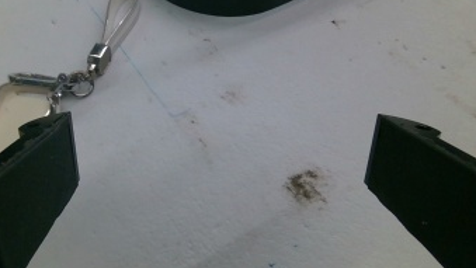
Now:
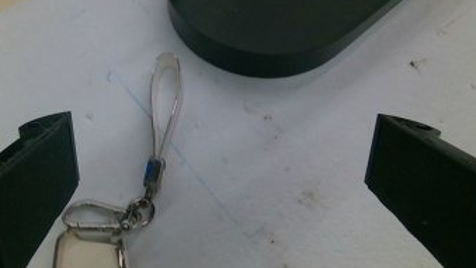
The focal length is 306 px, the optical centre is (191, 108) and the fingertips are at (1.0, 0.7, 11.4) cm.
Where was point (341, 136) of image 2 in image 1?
[267, 60]
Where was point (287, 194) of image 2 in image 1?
[212, 91]
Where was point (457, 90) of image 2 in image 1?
[366, 43]
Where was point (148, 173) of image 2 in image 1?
[92, 51]
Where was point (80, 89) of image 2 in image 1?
[51, 3]
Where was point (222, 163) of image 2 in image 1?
[161, 64]
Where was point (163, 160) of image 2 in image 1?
[109, 48]
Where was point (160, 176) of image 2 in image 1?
[104, 59]
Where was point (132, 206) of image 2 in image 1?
[73, 76]
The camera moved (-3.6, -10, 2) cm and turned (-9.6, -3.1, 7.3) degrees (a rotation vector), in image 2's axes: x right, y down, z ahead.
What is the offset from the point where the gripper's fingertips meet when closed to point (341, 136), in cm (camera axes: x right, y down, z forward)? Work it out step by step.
Same point in image 1: (267, 60)
Lens distortion: small
With the camera's turn undone = (267, 60) rotated by (9.6, 3.1, -7.3) degrees = (278, -7)
Shift in y = -7 - 136 = -143 px
Pixels from centre = -7 - 108 = -115 px
Depth = (focal length * move down - pixels from centre * move ahead) / shift = (306 * (-10) - (-115) * 2) / (-143) = (-3060 - (-230)) / (-143) = -2830 / (-143) = 19.8 cm
Right of the camera = (x - centre x) * depth / focal length = (341 - 191) * 19.8 / 306 = 9.7 cm
Down from the camera = (y - centre y) * depth / focal length = (136 - 108) * 19.8 / 306 = 1.8 cm
From the fingertips = (right, down, depth) - fingertips = (9.7, 1.8, 19.8) - (1.0, 0.7, 11.4) = (8.7, 1.1, 8.4) cm
Would closing now pinch that exact spot? no
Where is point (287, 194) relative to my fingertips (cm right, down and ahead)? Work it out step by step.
Same point in image 1: (212, 91)
Lens distortion: small
With the camera's turn undone = (212, 91) rotated by (9.6, 3.1, -7.3) degrees = (224, 35)
Shift in y = 35 - 194 = -159 px
Pixels from centre = 35 - 108 = -73 px
Depth = (focal length * move down - pixels from centre * move ahead) / shift = (306 * (-10) - (-73) * 2) / (-159) = (-3060 - (-146)) / (-159) = -2914 / (-159) = 18.3 cm
Right of the camera = (x - centre x) * depth / focal length = (287 - 191) * 18.3 / 306 = 5.7 cm
Down from the camera = (y - centre y) * depth / focal length = (194 - 108) * 18.3 / 306 = 5.1 cm
From the fingertips = (right, down, depth) - fingertips = (5.7, 5.1, 18.3) - (1.0, 0.7, 11.4) = (4.7, 4.4, 6.9) cm
Would closing now pinch that exact spot? no
